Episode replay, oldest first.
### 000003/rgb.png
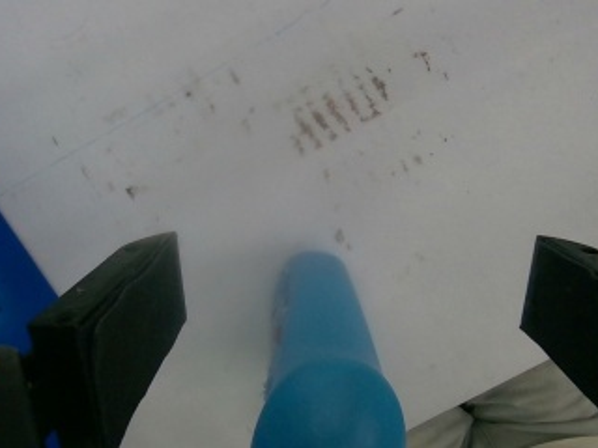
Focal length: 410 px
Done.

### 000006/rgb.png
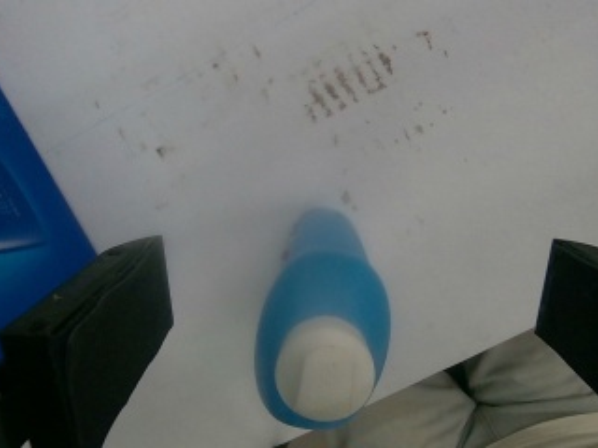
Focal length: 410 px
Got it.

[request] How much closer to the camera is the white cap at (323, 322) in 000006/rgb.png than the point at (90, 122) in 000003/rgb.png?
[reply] 13.2 cm
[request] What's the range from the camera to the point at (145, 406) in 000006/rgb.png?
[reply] 33.9 cm
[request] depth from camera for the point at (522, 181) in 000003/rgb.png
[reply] 27.4 cm
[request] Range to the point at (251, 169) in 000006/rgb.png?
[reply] 30.7 cm
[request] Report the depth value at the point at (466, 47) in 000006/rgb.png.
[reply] 28.8 cm
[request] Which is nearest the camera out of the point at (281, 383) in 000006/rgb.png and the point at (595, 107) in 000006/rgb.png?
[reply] The point at (281, 383) in 000006/rgb.png
